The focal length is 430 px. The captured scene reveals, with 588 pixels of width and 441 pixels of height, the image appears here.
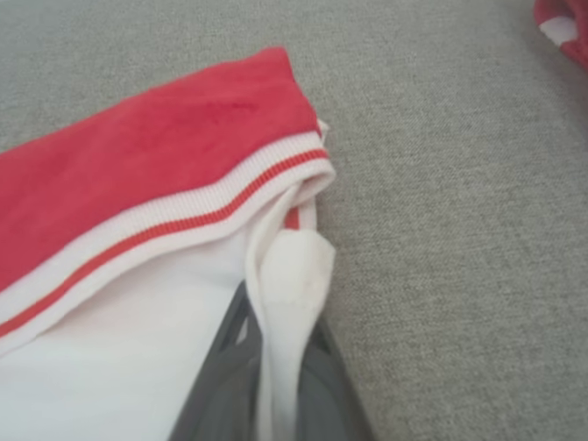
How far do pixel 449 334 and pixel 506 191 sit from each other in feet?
0.17

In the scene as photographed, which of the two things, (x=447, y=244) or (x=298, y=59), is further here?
(x=298, y=59)

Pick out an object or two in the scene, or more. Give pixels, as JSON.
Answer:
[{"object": "white cloth", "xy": [289, 295]}]

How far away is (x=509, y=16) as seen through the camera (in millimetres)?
206

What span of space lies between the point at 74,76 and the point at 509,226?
18.5cm

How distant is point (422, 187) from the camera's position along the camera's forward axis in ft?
0.44

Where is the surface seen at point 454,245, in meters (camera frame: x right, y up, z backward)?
(0.045, -0.007, -0.120)

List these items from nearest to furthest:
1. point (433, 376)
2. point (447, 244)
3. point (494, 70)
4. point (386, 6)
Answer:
1. point (433, 376)
2. point (447, 244)
3. point (494, 70)
4. point (386, 6)

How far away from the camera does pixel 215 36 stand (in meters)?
0.21

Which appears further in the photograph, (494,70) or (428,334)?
(494,70)

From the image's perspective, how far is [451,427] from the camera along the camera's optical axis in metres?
0.09

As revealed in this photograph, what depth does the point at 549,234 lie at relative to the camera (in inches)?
4.77

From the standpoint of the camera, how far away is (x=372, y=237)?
123 mm

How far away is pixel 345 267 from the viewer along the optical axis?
11.7 cm

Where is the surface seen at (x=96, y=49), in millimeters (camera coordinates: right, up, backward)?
(-93, 81, -213)

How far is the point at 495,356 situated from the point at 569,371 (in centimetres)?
1.7

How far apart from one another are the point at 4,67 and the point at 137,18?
0.07 m

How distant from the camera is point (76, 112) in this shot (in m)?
0.18
